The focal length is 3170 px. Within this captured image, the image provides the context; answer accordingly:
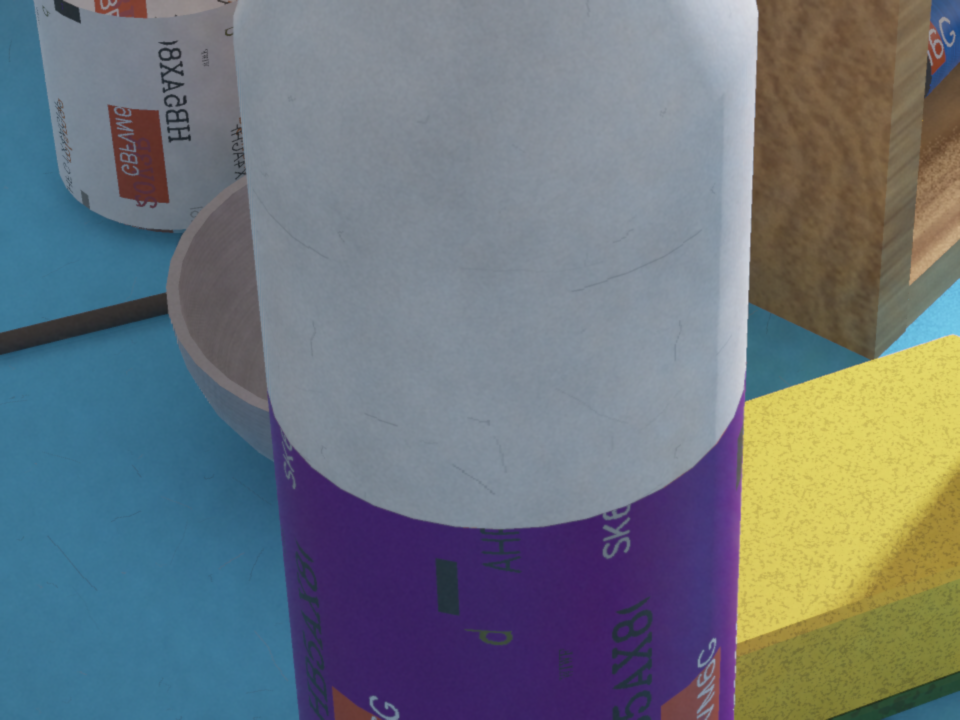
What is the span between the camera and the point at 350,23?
0.501 m

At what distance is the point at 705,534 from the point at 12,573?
244mm

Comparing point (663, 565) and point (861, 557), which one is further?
point (861, 557)

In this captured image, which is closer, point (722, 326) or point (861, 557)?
point (722, 326)

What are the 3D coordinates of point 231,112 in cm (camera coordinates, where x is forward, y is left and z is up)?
(83.3, 6.5, 6.5)

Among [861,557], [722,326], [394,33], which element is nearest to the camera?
[394,33]

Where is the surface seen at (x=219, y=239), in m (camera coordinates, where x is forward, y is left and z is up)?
(0.799, 0.066, 0.030)

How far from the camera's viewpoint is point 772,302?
827 millimetres

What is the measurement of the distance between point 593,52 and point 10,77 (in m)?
0.450

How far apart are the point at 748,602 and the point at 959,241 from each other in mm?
172

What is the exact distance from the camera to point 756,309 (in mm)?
831

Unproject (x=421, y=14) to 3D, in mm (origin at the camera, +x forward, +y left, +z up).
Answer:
(495, 9, 54)

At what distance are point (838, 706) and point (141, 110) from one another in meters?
0.250

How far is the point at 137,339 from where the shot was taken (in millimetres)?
829

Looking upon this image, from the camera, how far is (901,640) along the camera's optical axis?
705 millimetres

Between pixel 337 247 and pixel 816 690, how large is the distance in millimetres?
227

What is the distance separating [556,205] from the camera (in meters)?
0.504

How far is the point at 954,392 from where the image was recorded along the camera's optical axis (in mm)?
744

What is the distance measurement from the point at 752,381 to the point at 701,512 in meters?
0.242

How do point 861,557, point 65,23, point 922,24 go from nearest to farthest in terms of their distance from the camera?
1. point 861,557
2. point 922,24
3. point 65,23

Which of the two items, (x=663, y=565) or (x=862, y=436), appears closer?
(x=663, y=565)

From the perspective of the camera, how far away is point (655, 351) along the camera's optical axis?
53.4 centimetres

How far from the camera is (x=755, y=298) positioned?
831mm
